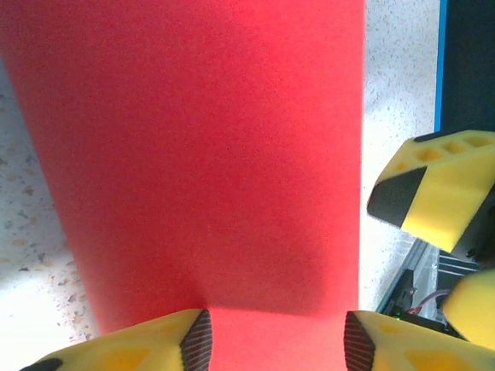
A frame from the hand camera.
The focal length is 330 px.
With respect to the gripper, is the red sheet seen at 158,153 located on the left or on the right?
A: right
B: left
B
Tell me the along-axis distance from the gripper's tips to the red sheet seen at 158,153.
1.1 cm
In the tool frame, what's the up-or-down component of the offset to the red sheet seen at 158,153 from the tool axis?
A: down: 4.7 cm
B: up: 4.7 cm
B
